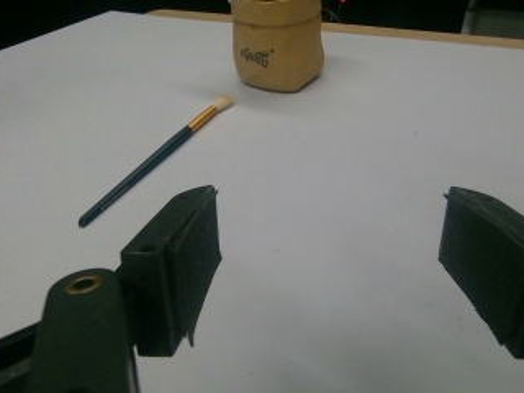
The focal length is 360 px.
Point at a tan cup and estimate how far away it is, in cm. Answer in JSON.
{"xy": [277, 38], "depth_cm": 28.9}
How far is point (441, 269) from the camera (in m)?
0.171
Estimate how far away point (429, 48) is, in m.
0.379
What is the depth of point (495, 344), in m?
0.142
